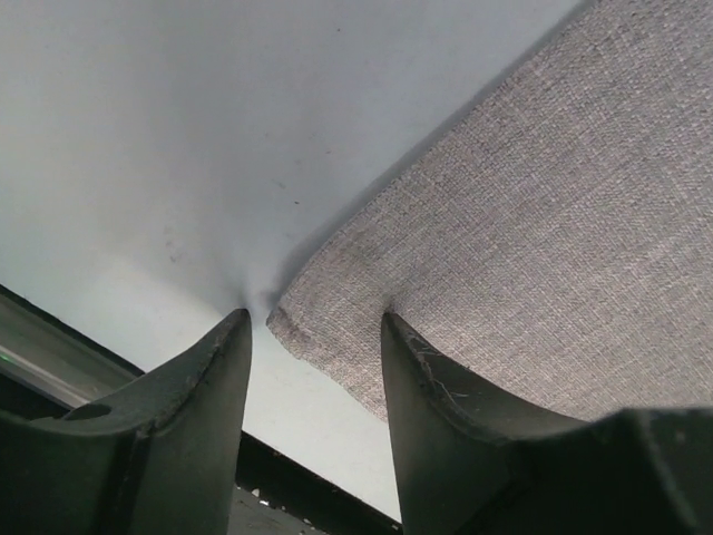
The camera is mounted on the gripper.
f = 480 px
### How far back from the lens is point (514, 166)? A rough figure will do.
129 millimetres.

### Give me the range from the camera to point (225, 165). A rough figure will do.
123 millimetres.

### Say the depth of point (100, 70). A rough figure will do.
108 millimetres.

